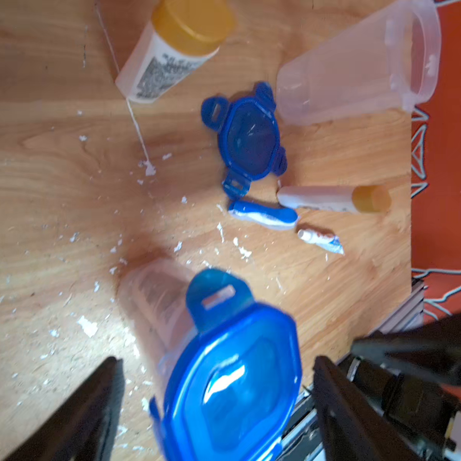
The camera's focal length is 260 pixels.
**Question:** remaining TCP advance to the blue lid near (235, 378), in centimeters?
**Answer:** 1.6 cm.

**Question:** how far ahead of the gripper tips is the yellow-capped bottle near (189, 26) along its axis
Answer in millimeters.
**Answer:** 90 mm.

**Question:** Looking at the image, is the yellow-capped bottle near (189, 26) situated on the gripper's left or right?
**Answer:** Left.

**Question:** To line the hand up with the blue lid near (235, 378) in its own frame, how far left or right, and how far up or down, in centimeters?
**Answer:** Right by 0.8 cm; down by 2.9 cm.

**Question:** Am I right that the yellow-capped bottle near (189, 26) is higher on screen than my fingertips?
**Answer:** Yes.

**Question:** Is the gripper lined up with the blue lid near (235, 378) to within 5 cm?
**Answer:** Yes.

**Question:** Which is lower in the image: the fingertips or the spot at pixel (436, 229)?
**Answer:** The fingertips.

